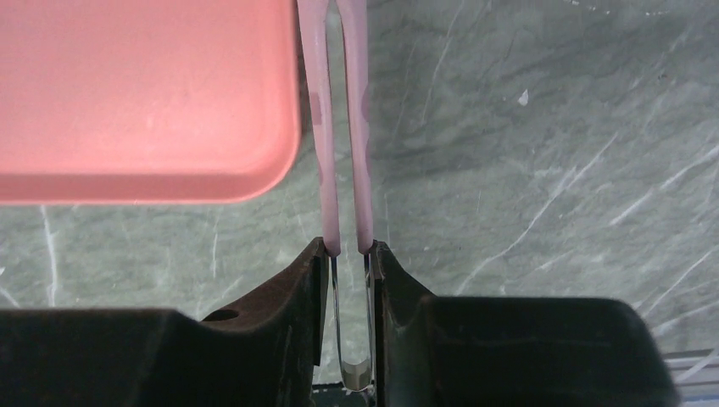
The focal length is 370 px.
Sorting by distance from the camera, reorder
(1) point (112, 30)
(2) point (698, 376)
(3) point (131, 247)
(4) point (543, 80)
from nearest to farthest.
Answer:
(1) point (112, 30)
(4) point (543, 80)
(3) point (131, 247)
(2) point (698, 376)

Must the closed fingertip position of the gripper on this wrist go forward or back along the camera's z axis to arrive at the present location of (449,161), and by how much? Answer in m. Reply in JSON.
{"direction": "forward", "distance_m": 0.019}

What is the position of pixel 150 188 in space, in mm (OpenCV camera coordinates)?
(-95, -6, 161)

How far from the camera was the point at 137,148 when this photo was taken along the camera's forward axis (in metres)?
0.151

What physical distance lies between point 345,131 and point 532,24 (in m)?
0.082

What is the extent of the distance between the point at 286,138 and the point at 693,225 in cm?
22.7

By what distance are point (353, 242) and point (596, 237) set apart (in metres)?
0.136

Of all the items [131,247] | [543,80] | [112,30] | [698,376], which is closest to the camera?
[112,30]

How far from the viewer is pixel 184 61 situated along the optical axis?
13.2 centimetres

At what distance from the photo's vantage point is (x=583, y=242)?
0.677 ft

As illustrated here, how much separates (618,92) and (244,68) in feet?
0.504

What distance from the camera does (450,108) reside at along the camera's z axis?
153mm

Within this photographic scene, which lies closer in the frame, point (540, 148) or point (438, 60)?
point (438, 60)

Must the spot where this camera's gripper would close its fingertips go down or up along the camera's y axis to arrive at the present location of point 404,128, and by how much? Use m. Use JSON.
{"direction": "up", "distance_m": 0.050}

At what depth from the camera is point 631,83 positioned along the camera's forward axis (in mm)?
153

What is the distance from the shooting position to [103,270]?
0.625 ft

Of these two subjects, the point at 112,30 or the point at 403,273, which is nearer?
the point at 403,273

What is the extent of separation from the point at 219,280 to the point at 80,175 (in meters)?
0.082

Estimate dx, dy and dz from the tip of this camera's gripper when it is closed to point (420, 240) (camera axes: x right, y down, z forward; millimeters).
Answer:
(35, 2, 46)

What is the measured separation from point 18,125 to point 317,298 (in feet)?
0.454

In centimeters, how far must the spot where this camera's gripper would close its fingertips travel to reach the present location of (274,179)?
4.4

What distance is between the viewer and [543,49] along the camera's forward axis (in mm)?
142

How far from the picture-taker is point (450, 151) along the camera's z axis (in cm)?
16.5

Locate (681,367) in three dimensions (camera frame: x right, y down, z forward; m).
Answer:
(0.260, 0.137, 0.301)

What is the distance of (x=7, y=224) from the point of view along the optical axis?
16.9cm

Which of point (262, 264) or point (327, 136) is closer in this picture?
point (327, 136)

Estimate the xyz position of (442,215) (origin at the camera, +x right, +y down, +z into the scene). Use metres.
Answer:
(0.038, 0.007, 0.187)
